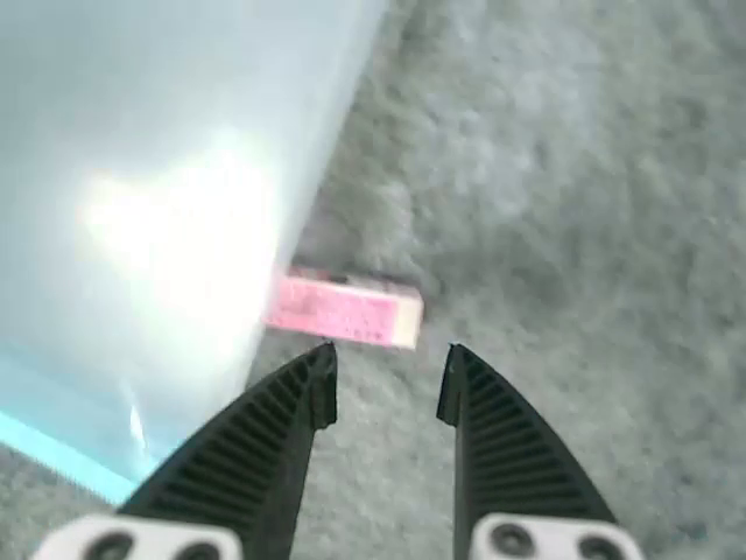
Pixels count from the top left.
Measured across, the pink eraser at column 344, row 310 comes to 0.8 inches.
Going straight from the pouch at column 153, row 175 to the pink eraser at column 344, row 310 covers 2.8 inches.
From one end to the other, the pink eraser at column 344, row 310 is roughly 1.8 inches.
